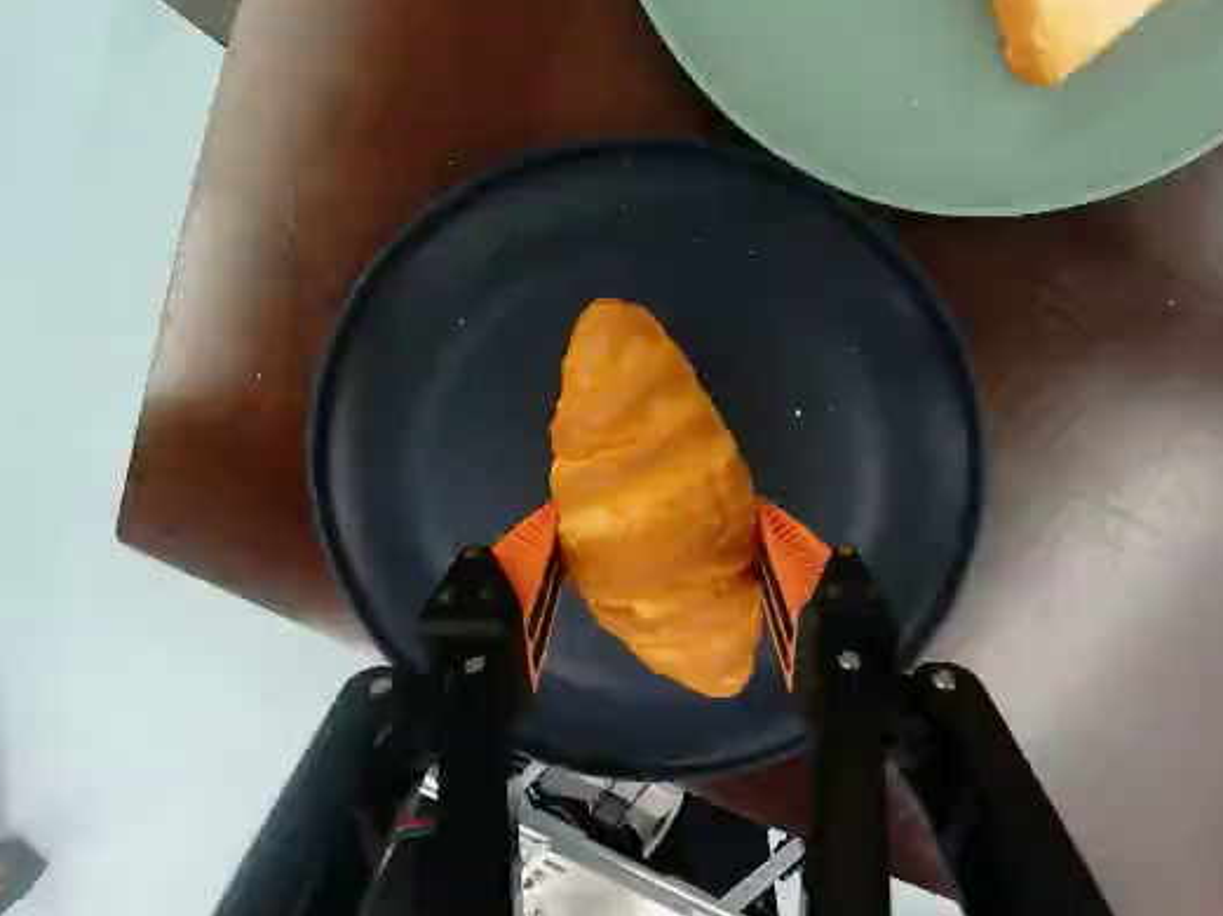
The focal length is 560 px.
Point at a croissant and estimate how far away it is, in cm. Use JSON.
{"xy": [649, 508], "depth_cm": 16.2}
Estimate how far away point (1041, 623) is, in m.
0.234
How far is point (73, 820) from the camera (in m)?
1.262
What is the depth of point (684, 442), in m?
0.167
